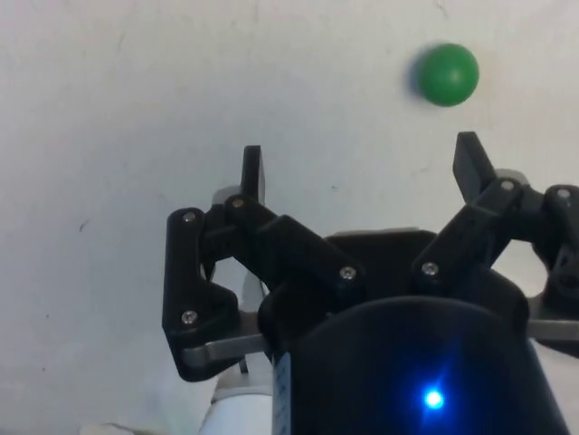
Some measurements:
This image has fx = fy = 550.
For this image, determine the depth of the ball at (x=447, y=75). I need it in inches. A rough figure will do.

15 in

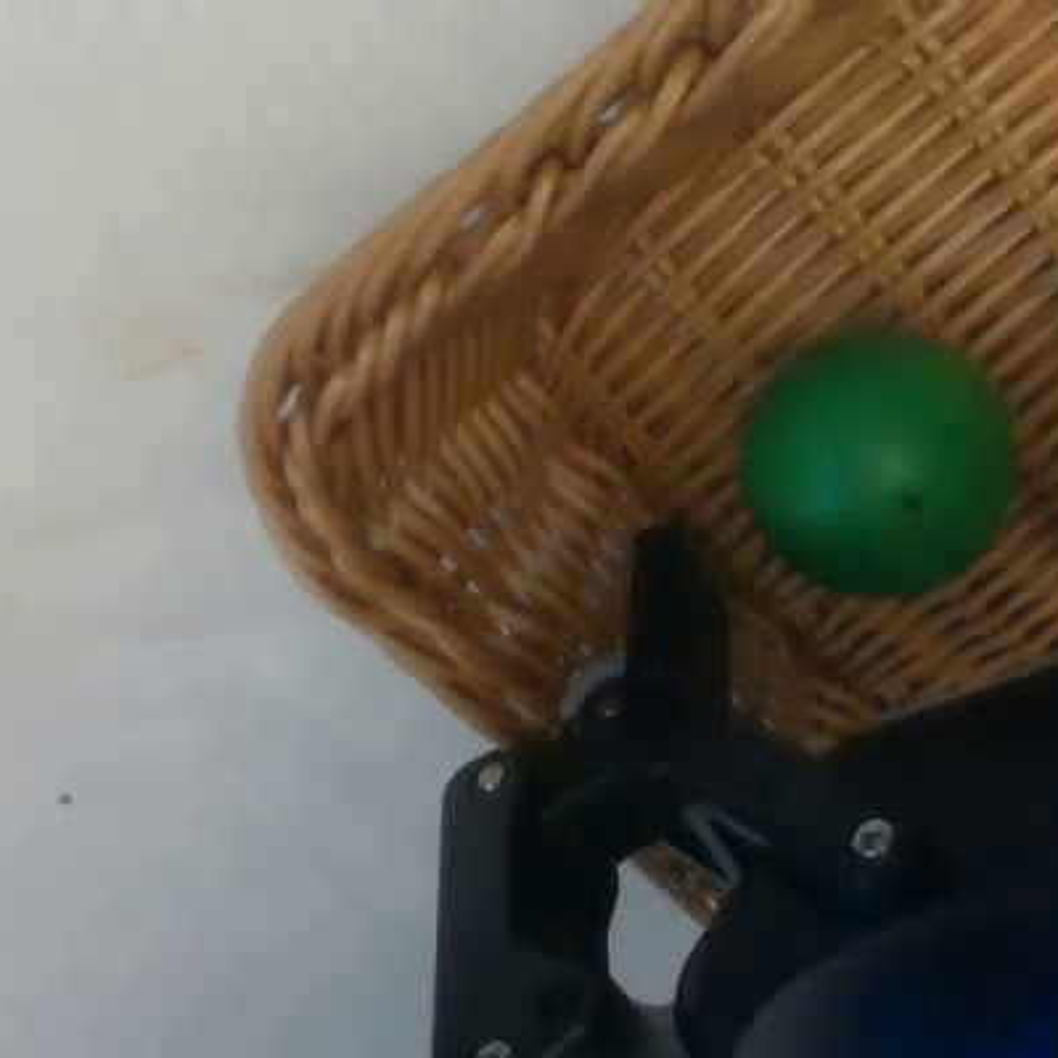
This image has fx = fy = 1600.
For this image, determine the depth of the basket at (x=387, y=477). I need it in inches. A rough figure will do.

10 in

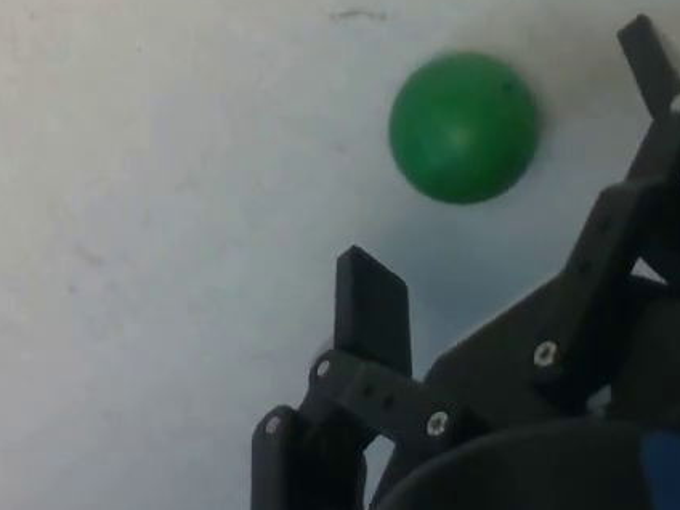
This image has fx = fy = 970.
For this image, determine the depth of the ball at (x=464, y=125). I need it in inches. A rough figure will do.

10 in

